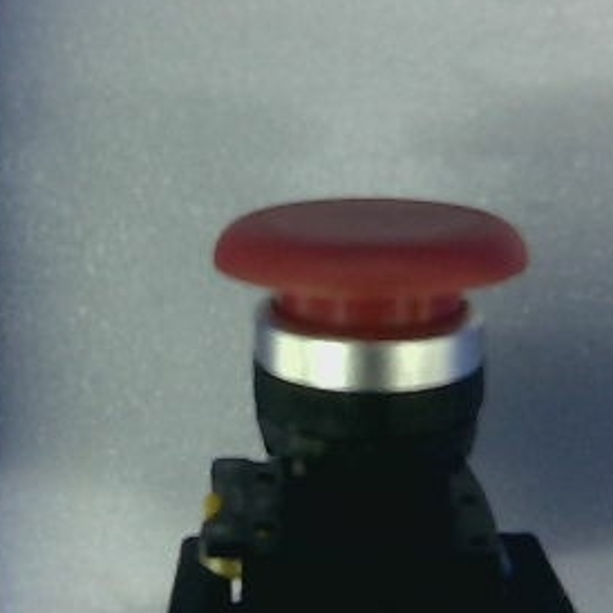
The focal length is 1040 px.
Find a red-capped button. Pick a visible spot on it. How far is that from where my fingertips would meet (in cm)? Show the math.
Where the fingertips would meet: pixel (357, 599), depth ≈ 16.0 cm
Red-capped button: pixel (352, 267), depth ≈ 12.3 cm
Ahead = object depth − fingertip depth = 12.3 − 16.0 = -3.7 cm
Right of the fingertips ≈ -0.3 cm
Down from the fingertips ≈ -5.3 cm
Straight-line distance = √(ahead² + right² + down²) = √((-3.7)² + (-0.3)² + (-5.3)²) = 6.5 cm
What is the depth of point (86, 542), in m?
0.190
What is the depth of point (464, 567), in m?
0.129
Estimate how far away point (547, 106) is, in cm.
17.5
